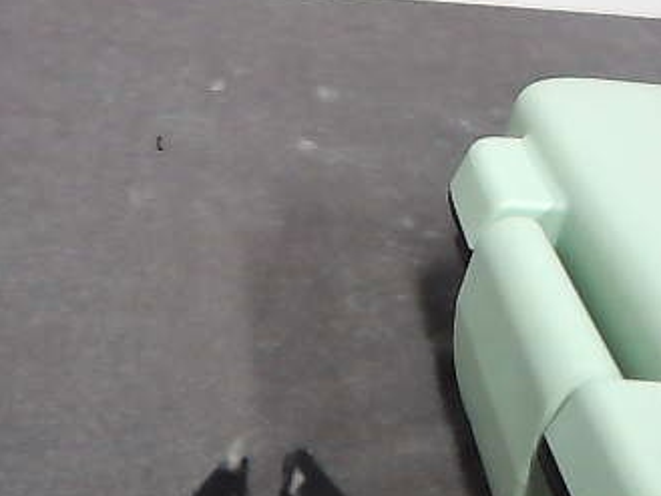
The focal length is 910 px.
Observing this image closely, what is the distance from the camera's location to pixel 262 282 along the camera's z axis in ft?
1.19

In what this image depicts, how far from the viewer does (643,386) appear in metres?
0.21

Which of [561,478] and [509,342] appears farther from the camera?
[509,342]

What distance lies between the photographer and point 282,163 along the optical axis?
1.480 ft

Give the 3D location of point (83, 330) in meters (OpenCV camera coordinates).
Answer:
(-0.088, 0.030, 0.321)

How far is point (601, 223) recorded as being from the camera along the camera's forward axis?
26.4cm

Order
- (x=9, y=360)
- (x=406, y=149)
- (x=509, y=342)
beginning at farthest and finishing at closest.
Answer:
(x=406, y=149), (x=9, y=360), (x=509, y=342)

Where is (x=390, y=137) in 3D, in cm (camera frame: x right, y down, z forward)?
(3.2, -5.9, 49.2)

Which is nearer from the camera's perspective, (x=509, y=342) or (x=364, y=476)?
(x=509, y=342)

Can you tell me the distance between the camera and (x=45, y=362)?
11.96 inches

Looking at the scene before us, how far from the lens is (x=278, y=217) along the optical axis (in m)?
0.41

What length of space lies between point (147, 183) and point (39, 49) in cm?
17.1

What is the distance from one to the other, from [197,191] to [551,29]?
373 mm

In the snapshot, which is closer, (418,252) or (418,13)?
(418,252)

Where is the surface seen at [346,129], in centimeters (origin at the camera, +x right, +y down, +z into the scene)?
(0.8, -6.4, 49.3)

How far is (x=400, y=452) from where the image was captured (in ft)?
0.96

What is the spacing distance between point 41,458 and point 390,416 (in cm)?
11.4

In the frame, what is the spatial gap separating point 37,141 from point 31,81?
74mm

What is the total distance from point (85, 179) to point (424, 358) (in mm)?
180

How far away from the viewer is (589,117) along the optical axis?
1.038 feet

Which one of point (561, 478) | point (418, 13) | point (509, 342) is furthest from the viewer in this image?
point (418, 13)

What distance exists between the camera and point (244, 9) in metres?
0.64

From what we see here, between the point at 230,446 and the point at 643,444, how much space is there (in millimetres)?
133
